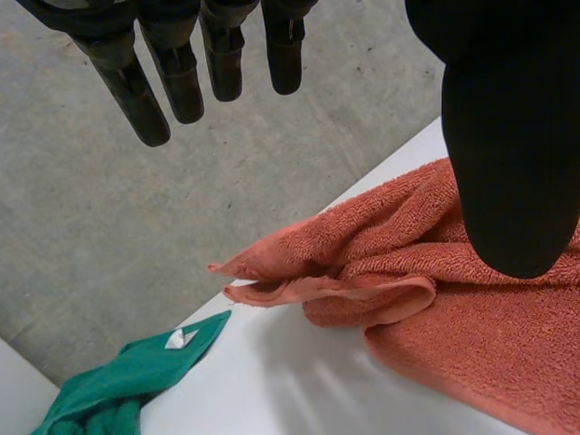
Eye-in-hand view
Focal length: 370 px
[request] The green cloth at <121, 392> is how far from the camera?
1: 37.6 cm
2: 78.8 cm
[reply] 1
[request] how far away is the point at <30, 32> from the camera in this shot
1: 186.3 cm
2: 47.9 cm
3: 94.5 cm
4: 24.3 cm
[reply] 2
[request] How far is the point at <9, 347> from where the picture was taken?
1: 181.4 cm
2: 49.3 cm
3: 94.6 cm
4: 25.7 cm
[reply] 2
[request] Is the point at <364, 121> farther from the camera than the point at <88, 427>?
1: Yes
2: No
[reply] 1
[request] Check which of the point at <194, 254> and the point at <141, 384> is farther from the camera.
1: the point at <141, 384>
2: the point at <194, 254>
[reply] 2
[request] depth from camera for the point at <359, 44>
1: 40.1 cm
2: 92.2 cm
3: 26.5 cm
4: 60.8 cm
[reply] 4
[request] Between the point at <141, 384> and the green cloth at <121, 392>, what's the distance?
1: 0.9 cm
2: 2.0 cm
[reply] 2
